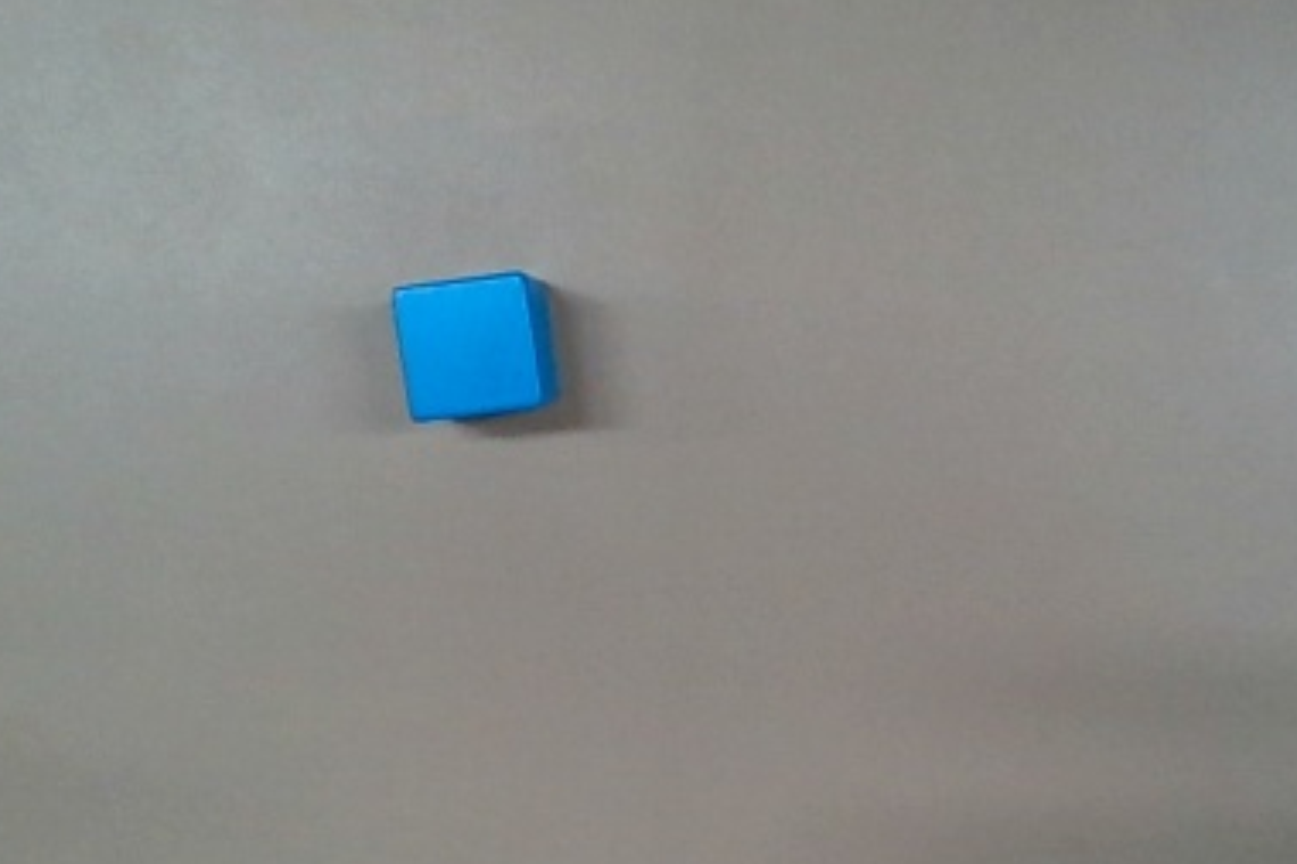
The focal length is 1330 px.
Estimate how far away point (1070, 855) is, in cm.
56.0
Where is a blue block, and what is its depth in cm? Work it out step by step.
Pixel: (476, 336)
Edge pixels: (399, 358), (551, 337)
Span in pixels = √((551 − 399)² + (358 − 337)²) = 153 px
Actual span ≈ 5.6 cm
Depth = focal length × actual span ÷ span in pixels = 1330 × 5.6 ÷ 153 = 48.7 cm
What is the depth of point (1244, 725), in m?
0.549
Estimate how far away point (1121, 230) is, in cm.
51.5
